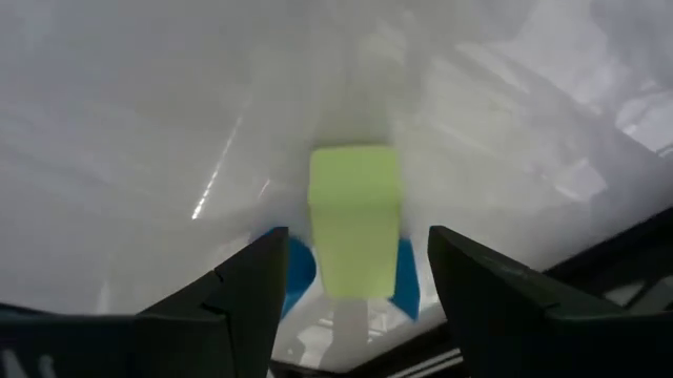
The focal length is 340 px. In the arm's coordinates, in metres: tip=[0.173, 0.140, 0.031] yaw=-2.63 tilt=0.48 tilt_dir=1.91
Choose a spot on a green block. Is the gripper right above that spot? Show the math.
Green block: pixel (354, 236)
Spot straight below the gripper: (368, 231)
Offset right in the picture ~ -0.004 m
Offset up in the picture ~ -0.003 m
Picture right, in the arm's axes = (cos(yaw), sin(yaw)) = (cos(-2.63), sin(-2.63)) = (-0.872, -0.490)
Picture up, in the arm's axes = (-sin(yaw), cos(yaw)) = (0.490, -0.872)
Move = offset right * picture right + offset up * picture up = -0.004 * (-0.872, -0.490) + (-0.003) * (0.490, -0.872) = (0.002, 0.005) m
Goal = tip + move = (0.173, 0.140) + (0.002, 0.005) = (0.175, 0.145) m
Length of the move = sqrt(0.002**2 + 0.005**2) = 0.005 m
Lined up (within 0.02 m)? 0.005 < 0.02, so yes
